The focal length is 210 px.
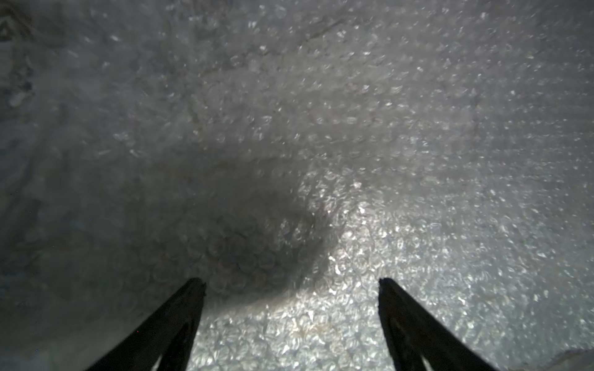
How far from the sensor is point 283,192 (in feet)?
0.401

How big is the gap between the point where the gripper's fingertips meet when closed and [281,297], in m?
0.033

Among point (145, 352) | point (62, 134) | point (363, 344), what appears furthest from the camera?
point (363, 344)

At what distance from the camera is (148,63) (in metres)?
0.109

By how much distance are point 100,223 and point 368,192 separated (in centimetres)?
14.9

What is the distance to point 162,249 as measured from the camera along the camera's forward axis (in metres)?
0.112

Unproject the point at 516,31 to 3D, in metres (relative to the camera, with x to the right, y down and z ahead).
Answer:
(0.162, -0.098, 0.150)

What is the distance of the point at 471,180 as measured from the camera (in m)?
0.145

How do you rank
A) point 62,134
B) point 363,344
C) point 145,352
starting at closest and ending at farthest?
point 145,352 → point 62,134 → point 363,344

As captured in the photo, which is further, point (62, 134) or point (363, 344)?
point (363, 344)

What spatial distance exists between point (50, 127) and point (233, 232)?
0.334ft

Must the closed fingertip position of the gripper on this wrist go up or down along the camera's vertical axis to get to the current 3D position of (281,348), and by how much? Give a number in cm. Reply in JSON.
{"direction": "down", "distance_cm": 4.5}

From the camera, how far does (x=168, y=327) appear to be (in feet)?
0.246

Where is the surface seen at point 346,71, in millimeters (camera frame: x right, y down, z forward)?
(33, -60, 127)

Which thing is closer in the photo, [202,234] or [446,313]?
[202,234]

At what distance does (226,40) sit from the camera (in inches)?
4.53

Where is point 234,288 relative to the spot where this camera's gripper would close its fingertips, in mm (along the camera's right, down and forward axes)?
(-34, 9, 23)

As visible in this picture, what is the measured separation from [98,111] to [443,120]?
203mm

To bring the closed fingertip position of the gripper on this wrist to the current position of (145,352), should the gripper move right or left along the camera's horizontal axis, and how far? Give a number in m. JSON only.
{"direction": "left", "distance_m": 0.045}

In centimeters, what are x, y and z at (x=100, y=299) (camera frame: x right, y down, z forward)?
(-9.9, 6.0, 10.7)

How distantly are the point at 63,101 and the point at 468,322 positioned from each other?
0.903 ft

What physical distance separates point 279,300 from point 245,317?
2.1cm

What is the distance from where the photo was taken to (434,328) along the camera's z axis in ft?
0.221

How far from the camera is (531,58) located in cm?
15.2

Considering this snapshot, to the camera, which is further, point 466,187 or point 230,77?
point 466,187

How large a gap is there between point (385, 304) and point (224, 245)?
85 millimetres

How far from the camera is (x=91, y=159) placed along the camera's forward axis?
0.105 meters
